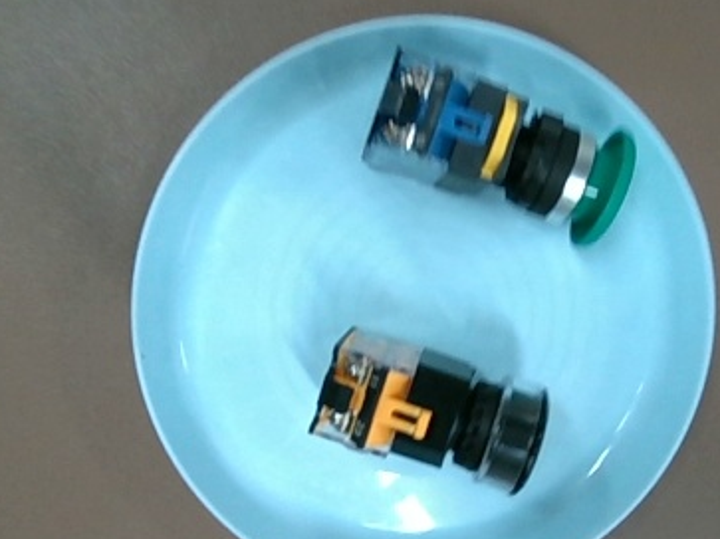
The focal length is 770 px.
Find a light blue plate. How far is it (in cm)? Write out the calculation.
Position in the image: (278, 244)
Endpoints: (133, 308), (713, 308)
Size in the image = 713 - 133 = 580 px
Actual size ≈ 18.4 cm
Depth = focal length · actual size / size in the image = 770 · 18.4 / 580 = 24.4 cm
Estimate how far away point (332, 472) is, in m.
0.261
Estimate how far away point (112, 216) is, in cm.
25.1
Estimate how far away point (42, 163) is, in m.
0.248
